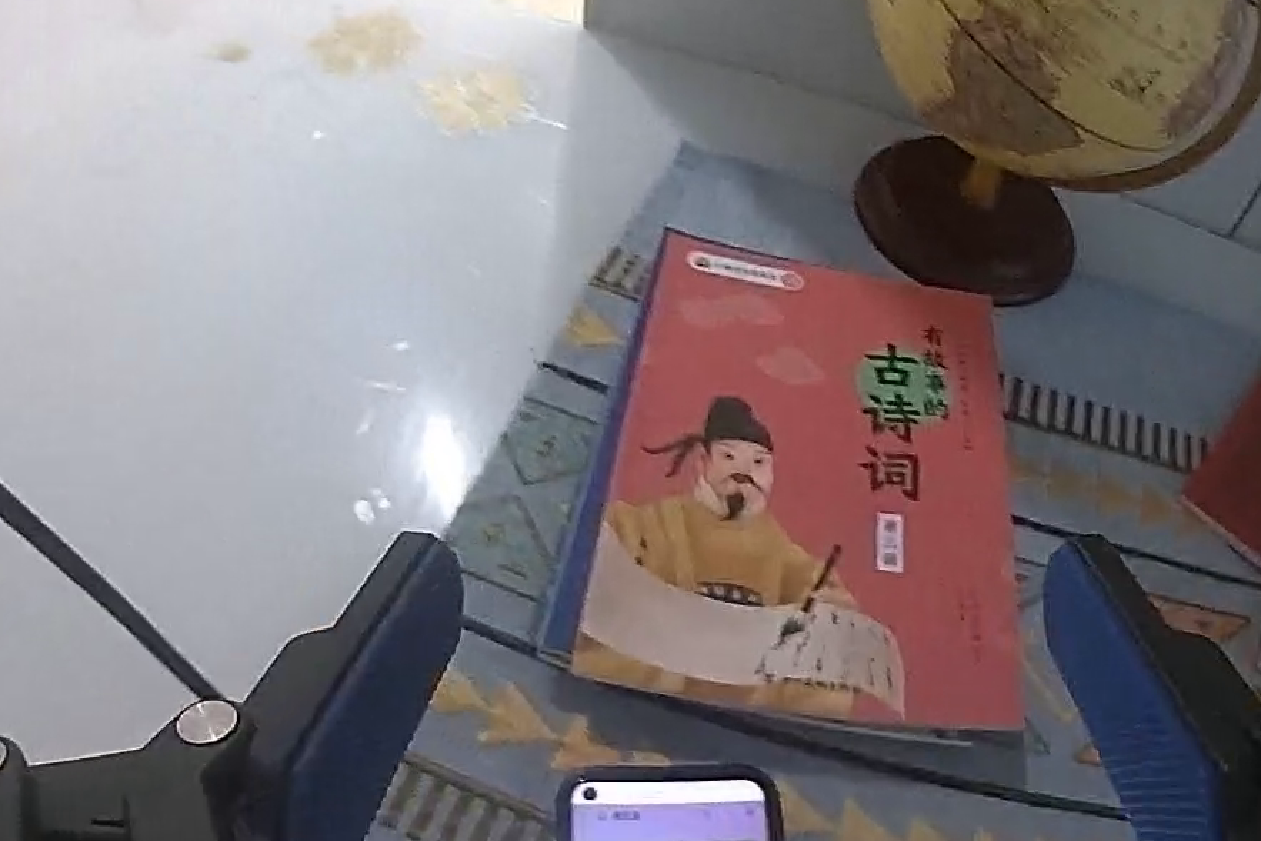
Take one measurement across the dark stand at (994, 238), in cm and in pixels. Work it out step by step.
Physical span ~ 13.7 cm
Edges: (860, 176), (1069, 273)
Apparent span = sqrt((1069 - 860)**2 + (273 - 176)**2) = 230 px
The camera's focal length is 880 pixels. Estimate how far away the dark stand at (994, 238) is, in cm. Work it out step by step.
Depth = focal length * physical span / apparent span = 880 * 13.7 / 230 = 52.4 cm
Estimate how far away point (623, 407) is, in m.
0.361
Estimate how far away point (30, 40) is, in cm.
106.6
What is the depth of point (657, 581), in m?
0.310
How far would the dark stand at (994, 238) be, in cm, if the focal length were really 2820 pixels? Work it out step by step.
Depth = focal length * physical span / apparent span = 2820 * 13.7 / 230 = 168.0 cm
